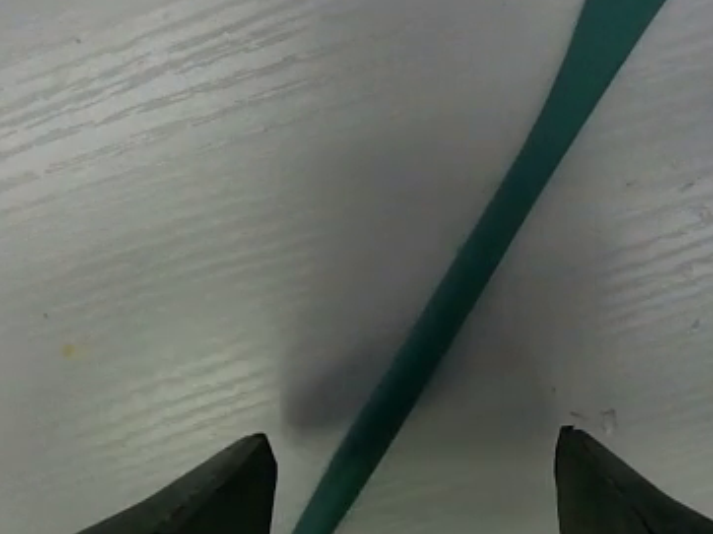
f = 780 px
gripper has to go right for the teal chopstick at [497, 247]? yes
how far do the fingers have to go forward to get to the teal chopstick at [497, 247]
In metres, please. 0.026
